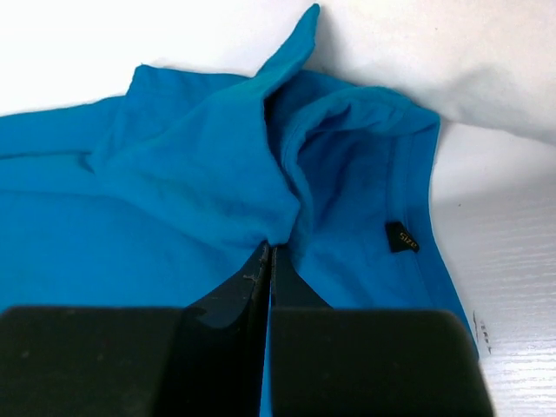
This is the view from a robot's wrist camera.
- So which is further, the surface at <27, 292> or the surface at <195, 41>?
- The surface at <27, 292>.
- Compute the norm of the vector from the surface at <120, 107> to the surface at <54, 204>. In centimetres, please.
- 11.3 cm.
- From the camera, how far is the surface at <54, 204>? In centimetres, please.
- 29.4 cm.
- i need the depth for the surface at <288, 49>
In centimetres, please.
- 18.2 cm.
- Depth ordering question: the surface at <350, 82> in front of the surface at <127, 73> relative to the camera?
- Yes.
